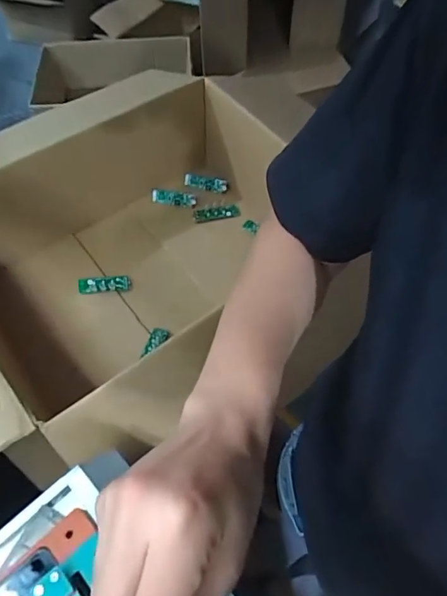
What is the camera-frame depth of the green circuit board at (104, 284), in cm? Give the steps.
Edge pixels: (77, 286), (132, 282)
Real size across the view ≈ 11.2 cm
Size in pixels = √((132 − 77)² + (286 − 282)²) = 55 px
Focal length ≈ 450 px
Distance from the camera = focal length × real size / size in pixels = 450 × 11.2 / 55 = 91.6 cm
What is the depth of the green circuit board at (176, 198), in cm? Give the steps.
Edge pixels: (151, 195), (196, 201)
Real size across the view ≈ 10.6 cm
Size in pixels = √((196 − 151)² + (201 − 195)²) = 45 px
Distance from the camera = focal length × real size / size in pixels = 450 × 10.6 / 45 = 106.0 cm
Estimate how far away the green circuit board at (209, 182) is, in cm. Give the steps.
Edge pixels: (184, 179), (229, 187)
Real size across the view ≈ 10.8 cm
Size in pixels = √((229 − 184)² + (187 − 179)²) = 46 px
Distance from the camera = focal length × real size / size in pixels = 450 × 10.8 / 46 = 105.7 cm
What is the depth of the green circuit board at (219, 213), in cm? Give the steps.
Edge pixels: (193, 217), (239, 209)
Real size across the view ≈ 10.6 cm
Size in pixels = √((239 − 193)² + (217 − 209)²) = 47 px
Distance from the camera = focal length × real size / size in pixels = 450 × 10.6 / 47 = 101.5 cm
